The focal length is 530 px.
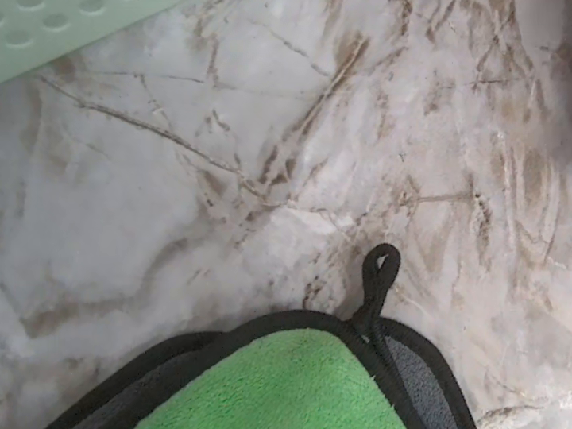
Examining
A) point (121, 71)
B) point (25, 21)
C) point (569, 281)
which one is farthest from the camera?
point (121, 71)

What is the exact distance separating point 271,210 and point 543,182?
0.12m

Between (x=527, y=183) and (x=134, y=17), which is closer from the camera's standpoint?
(x=527, y=183)

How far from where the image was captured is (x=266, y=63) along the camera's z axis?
10.02 inches

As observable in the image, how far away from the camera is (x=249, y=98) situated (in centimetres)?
25.3

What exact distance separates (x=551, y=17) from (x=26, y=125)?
232 mm

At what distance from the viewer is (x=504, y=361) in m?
0.21

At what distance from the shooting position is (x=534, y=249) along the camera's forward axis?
0.22 metres

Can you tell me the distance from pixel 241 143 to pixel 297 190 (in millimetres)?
31

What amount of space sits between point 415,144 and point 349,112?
0.106 ft

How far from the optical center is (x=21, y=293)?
258mm

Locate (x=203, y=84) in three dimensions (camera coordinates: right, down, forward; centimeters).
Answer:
(-3.1, -5.2, 25.8)

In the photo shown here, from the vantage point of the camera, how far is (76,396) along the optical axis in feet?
0.81

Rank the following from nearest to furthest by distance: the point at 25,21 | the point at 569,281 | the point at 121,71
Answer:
the point at 569,281 → the point at 25,21 → the point at 121,71

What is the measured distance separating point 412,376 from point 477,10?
15.9 centimetres

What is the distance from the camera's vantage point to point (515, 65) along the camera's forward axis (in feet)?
0.76

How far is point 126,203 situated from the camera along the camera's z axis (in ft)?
0.84

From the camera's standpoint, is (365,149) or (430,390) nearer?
(430,390)

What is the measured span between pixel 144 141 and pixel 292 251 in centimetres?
7.6

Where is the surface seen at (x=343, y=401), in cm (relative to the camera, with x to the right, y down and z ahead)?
(2.3, 6.8, 20.9)

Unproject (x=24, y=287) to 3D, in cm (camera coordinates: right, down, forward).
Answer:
(-9.7, 2.8, 25.9)

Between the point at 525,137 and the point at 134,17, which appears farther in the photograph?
the point at 134,17

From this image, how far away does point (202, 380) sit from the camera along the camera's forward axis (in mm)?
219
